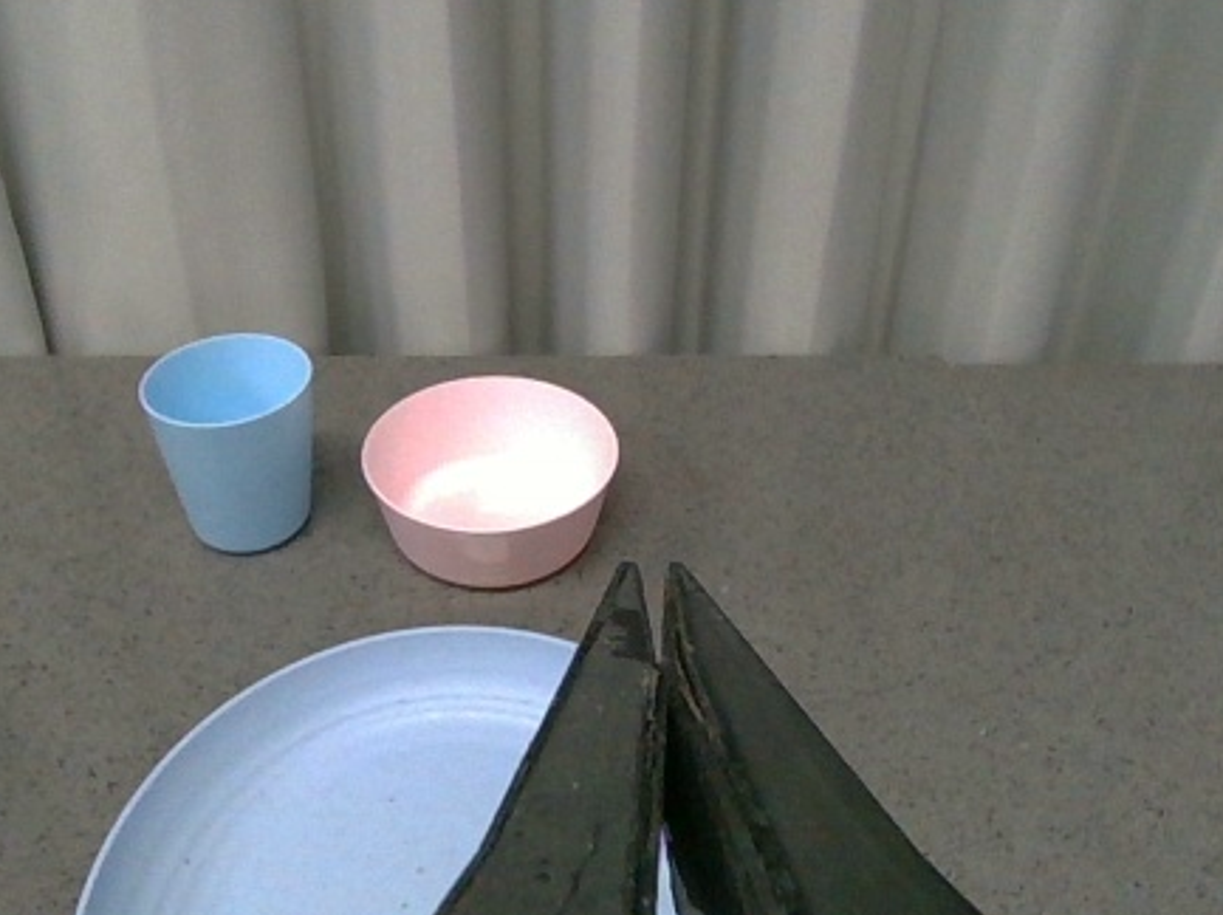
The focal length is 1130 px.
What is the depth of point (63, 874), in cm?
39.1
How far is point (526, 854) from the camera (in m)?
0.067
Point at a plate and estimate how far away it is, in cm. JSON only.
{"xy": [306, 837], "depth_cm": 38.9}
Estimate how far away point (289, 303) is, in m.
0.693
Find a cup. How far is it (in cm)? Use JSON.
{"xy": [233, 441], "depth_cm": 48.7}
